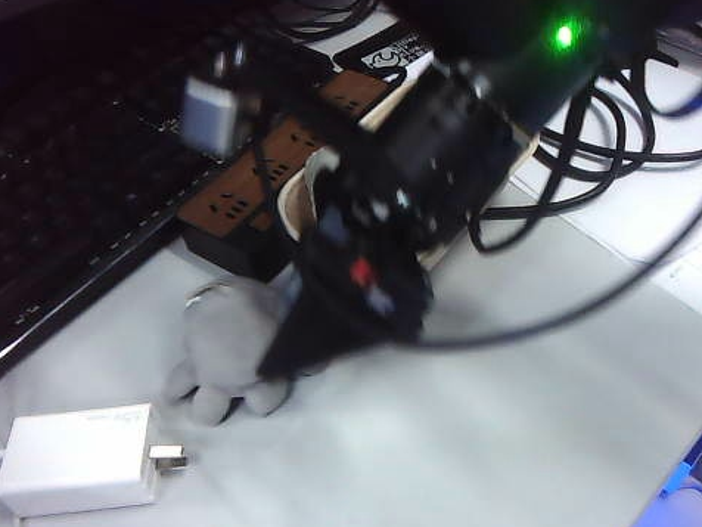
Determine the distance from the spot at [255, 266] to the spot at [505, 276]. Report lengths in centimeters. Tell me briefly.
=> About 16.4 cm apart.
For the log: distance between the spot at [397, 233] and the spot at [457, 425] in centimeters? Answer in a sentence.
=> The distance is about 13.8 cm.
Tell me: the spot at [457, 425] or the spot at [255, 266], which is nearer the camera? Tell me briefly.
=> Going with the spot at [457, 425].
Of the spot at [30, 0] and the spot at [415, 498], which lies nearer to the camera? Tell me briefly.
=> Should be the spot at [415, 498].
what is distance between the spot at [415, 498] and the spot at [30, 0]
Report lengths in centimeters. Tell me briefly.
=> About 37.3 cm.
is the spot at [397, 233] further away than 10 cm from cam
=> Yes
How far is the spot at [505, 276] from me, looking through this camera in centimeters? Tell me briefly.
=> 44.1 cm.
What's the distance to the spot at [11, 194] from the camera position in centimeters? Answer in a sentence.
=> It's roughly 45.9 cm from the lens.
